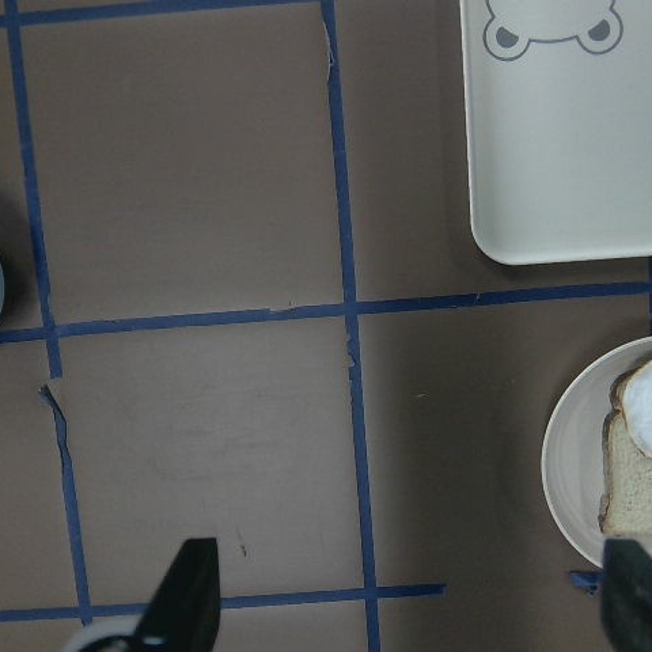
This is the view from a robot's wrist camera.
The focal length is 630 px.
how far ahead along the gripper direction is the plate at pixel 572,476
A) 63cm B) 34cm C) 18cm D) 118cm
B) 34cm
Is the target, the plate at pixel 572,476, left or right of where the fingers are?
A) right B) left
A) right
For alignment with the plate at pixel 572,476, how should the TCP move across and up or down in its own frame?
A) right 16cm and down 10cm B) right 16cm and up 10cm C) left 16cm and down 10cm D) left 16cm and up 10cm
A) right 16cm and down 10cm
